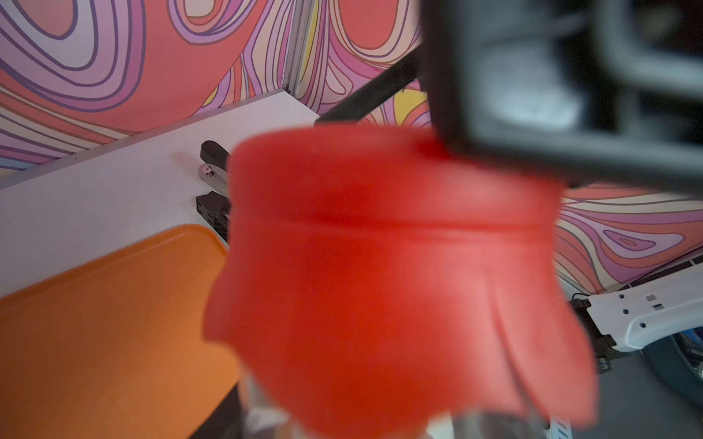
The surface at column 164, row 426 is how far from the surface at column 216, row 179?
31.0 cm
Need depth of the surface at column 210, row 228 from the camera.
37.3 cm
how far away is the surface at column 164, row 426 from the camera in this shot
23.7 cm
